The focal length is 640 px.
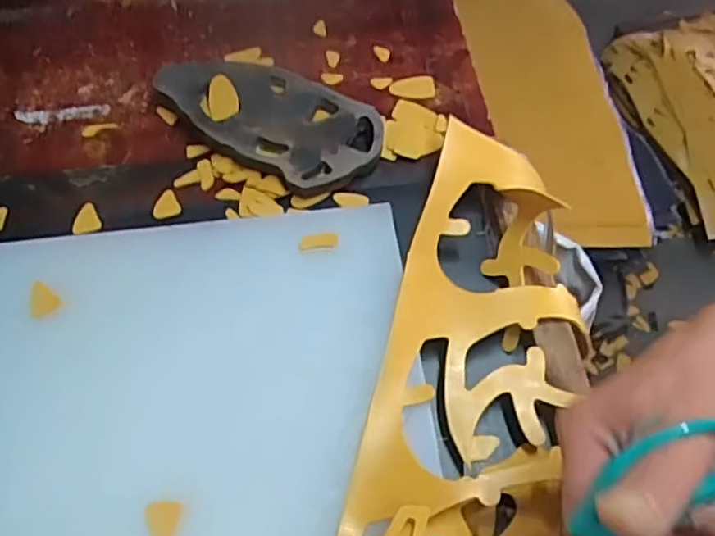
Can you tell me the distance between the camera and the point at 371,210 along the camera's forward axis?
552 millimetres

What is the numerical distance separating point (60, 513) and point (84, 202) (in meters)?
0.268

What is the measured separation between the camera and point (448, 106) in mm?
647

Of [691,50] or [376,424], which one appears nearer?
[376,424]

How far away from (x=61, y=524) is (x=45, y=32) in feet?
1.684

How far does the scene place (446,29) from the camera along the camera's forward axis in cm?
69.3

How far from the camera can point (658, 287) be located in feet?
4.977

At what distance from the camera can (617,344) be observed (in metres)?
1.451

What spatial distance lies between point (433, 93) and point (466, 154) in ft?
0.425

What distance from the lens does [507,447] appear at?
471mm

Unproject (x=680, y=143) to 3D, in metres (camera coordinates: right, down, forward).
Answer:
(0.797, -0.308, 1.565)

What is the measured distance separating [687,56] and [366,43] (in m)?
1.277

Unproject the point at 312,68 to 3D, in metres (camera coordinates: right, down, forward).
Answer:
(-0.047, -0.211, 0.670)

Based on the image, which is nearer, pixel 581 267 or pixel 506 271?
pixel 506 271

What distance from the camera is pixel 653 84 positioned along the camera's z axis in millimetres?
1617

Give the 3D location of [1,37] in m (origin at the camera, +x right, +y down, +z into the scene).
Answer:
(-0.387, -0.251, 0.690)

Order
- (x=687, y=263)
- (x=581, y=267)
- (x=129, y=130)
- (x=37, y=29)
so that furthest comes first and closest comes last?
(x=687, y=263), (x=581, y=267), (x=37, y=29), (x=129, y=130)

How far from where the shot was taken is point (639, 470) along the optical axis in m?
0.265

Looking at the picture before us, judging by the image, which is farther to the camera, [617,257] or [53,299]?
[617,257]

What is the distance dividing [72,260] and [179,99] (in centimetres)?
19.4

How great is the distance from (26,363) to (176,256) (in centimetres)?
13.8

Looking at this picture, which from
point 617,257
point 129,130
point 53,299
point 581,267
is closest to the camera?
point 53,299

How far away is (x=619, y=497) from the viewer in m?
0.255
